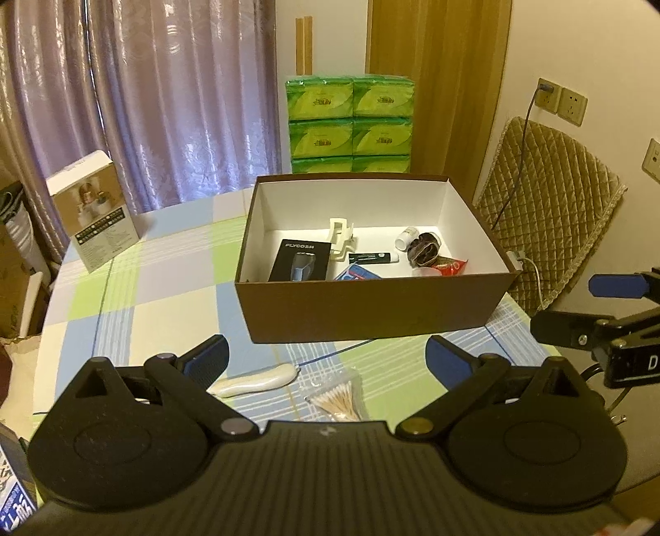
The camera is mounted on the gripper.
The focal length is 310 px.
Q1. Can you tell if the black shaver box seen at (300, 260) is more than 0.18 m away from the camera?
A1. yes

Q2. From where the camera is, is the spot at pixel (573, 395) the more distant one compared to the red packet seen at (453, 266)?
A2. no

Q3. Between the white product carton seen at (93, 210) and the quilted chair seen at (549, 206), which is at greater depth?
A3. the quilted chair

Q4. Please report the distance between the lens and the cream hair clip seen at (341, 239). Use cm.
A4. 51.9 cm

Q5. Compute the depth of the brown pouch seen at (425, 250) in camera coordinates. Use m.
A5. 0.482 m

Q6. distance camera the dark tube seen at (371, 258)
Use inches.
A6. 20.1 in

